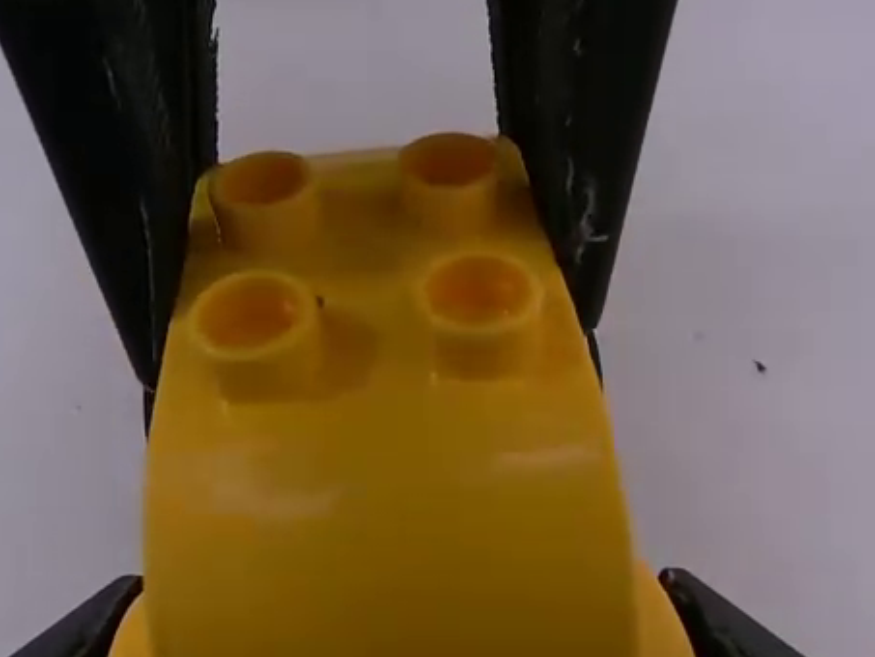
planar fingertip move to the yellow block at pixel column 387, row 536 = 0.1 centimeters to the left, 3.8 centimeters up.
